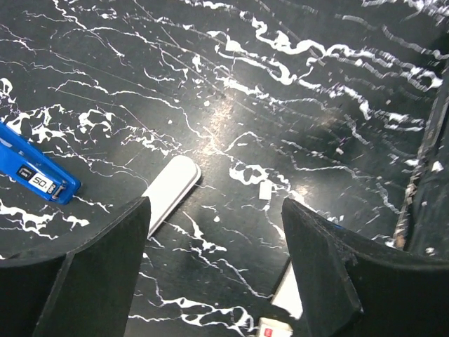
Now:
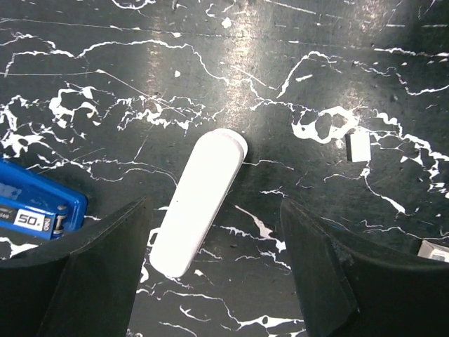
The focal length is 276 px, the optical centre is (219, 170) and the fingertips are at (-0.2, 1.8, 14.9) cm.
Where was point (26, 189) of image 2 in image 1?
[41, 164]
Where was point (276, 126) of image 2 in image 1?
[220, 167]
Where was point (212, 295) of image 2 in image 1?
[149, 275]
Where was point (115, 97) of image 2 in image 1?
[126, 124]
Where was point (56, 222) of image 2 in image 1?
[57, 190]
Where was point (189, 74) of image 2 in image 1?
[177, 124]
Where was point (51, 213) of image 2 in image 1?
[58, 182]
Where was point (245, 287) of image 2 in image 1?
[174, 272]
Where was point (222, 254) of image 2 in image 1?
[164, 244]
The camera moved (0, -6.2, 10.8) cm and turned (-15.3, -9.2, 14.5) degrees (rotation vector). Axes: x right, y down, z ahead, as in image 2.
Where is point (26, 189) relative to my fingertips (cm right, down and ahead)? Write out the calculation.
Match in image 1: (41, 164)
Lens distortion: small
Corrected for the turn = (41, 164) rotated by (15.3, 9.2, -14.5) degrees = (90, 130)
Disparity in x = 90 − 26 = 64 px
Pixels from centre = 90 − 219 = -129 px
Depth = (focal length × move right − pixels from centre × move ahead) ÷ disparity = (276 × 0 − (-129) × 10.8) ÷ 64 = (0 − (-1393.2)) ÷ 64 = 1393.2 ÷ 64 = 21.8 cm
Right of the camera ≈ -15.5 cm
Down from the camera ≈ 1.5 cm
From the fingertips = (right, down, depth) − fingertips = (-15.5, 1.5, 21.8) − (-0.2, 1.8, 14.9) = (-15.3, -0.3, 6.9) cm
Between the fingers? no
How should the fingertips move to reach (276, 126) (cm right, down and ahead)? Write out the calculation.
Match in image 1: (220, 167)
Lens distortion: small
Corrected for the turn = (220, 167) rotated by (15.3, 9.2, -14.5) degrees = (255, 85)
Disparity in y = 85 − 126 = -41 px
Pixels from centre = 85 − 170 = -85 px
Depth = (focal length × move down − pixels from centre × move ahead) ÷ disparity = (276 × (-6.2) − (-85) × 10.8) ÷ (-41) = (-1711.2 − (-918)) ÷ (-41) = -793.2 ÷ (-41) = 19.3 cm
Right of the camera = (x − centre x) × depth ÷ focal length = (276 − 219) × 19.3 ÷ 276 = 4.0 cm
Down from the camera = (y − centre y) × depth ÷ focal length = (126 − 170) × 19.3 ÷ 276 = -3.1 cm
From the fingertips = (right, down, depth) − fingertips = (4.0, -3.1, 19.3) − (-0.2, 1.8, 14.9) = (4.2, -4.9, 4.4) cm
Between the fingers? no
